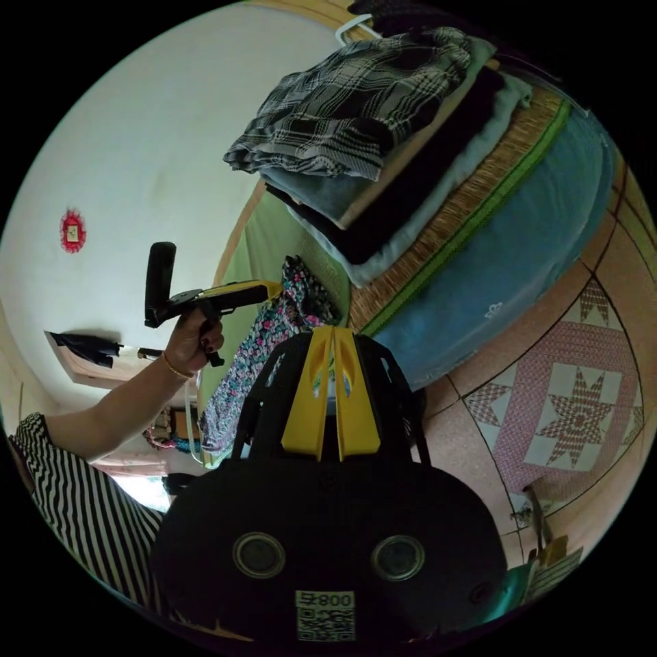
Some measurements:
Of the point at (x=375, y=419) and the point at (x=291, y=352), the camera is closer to the point at (x=375, y=419).
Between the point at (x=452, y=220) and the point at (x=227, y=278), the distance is 68.2 cm.
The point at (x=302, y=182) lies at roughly 10.9 cm from the camera.
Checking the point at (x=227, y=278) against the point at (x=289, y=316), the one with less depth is the point at (x=289, y=316).
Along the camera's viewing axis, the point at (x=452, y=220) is 11.3 cm out.
